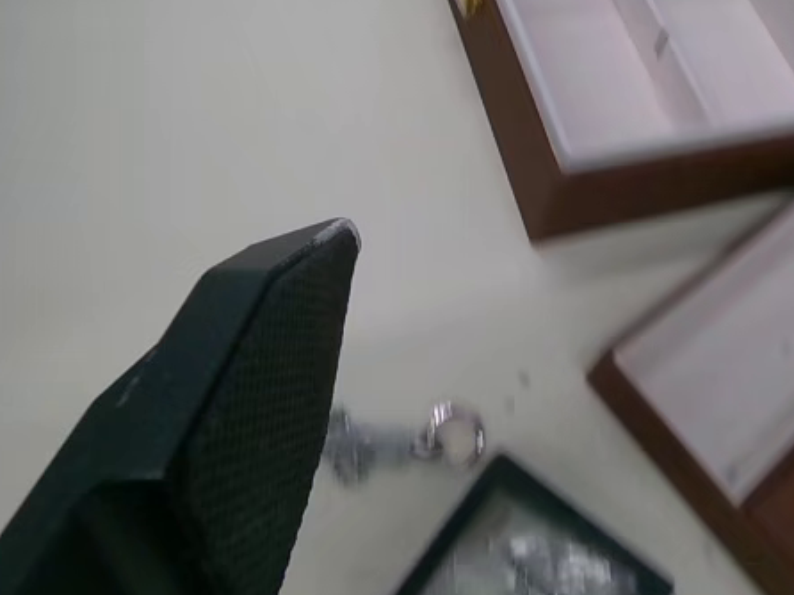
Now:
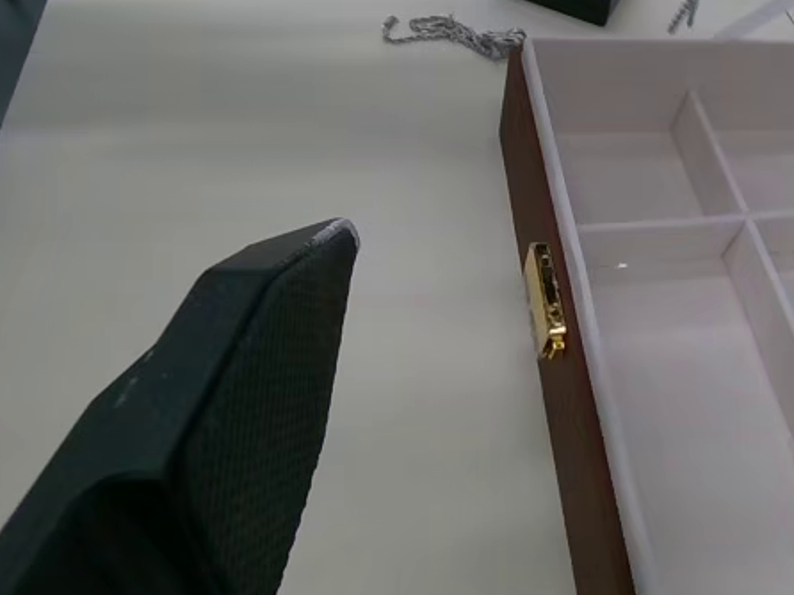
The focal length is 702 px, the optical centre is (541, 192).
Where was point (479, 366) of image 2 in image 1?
[421, 47]
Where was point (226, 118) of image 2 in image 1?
out of view
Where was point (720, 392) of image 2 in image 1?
[599, 53]
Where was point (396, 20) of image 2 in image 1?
out of view
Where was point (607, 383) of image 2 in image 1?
[514, 13]
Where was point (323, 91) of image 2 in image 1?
out of view
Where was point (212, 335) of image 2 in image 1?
on the gripper
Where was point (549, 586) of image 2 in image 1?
[489, 168]
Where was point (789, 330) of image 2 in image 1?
[645, 2]
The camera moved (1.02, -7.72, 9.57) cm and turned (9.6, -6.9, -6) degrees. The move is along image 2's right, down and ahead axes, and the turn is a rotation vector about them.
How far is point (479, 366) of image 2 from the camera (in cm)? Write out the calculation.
In image 1: (421, 47)
Lens distortion: small
Corrected for the turn = (421, 47) rotated by (-9.6, 6.9, 6) degrees = (517, 161)
Parallax in y = 161 - 366 = -205 px
Pixels from centre = 161 - 192 = -31 px
Depth = (focal length * move down - pixels from centre * move ahead) / parallax = (702 * (-7.72) - (-31) * 9.57) / (-205) = (-5419.44 - (-296.67)) / (-205) = -5122.77 / (-205) = 25.0 cm
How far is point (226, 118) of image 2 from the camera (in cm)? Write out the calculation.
In image 1: out of view, so can't triangulate
Depth: about 30.8 cm
